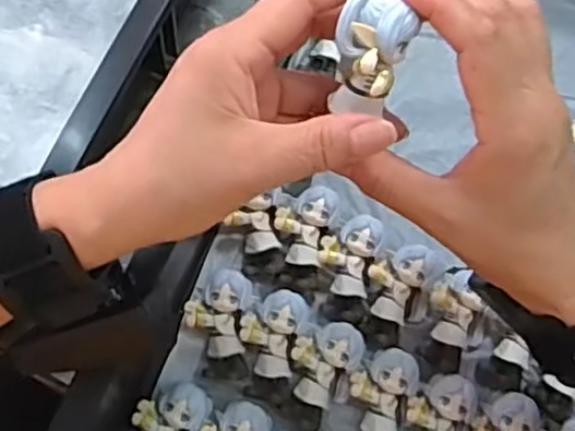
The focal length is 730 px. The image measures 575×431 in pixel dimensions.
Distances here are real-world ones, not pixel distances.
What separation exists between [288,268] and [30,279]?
196 mm

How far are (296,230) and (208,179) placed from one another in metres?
0.178

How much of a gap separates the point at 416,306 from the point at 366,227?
5.8 cm

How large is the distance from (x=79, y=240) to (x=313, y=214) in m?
0.195

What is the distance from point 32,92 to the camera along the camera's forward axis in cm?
43.9

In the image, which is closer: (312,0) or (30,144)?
(312,0)

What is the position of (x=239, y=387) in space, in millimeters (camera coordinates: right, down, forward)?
(-29, 103, 436)

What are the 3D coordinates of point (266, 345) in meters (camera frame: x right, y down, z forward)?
(-0.012, 0.075, 0.425)

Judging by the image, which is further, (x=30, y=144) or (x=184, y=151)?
(x=30, y=144)

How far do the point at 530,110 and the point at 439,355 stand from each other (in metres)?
0.205

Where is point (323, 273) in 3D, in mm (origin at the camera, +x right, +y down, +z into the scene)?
(22, 36, 452)

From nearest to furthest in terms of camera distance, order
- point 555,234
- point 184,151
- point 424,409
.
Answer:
point 184,151 < point 555,234 < point 424,409

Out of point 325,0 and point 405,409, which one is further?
point 405,409

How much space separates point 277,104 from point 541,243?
0.122 meters

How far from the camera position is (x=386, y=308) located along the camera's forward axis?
44.0 cm

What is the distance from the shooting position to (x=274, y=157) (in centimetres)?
27.4

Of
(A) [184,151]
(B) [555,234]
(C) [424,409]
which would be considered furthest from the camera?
(C) [424,409]

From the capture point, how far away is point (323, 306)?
0.452 m

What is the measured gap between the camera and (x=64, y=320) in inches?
12.05

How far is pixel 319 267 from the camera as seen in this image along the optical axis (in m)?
0.451

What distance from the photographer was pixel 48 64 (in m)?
0.448

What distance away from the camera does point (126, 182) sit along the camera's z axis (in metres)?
0.273

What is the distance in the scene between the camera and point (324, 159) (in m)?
0.278
